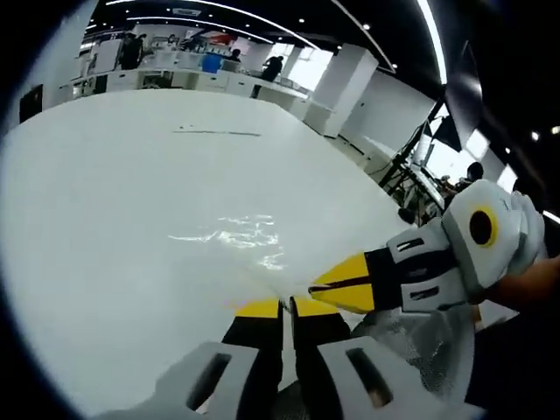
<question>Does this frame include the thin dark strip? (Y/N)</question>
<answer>Y</answer>
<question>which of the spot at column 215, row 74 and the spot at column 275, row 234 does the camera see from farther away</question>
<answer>The spot at column 215, row 74, it's more distant.</answer>
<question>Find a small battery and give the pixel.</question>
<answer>The camera can't see the small battery from here.</answer>
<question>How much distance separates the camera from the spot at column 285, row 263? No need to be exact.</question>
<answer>Around 275 millimeters.</answer>
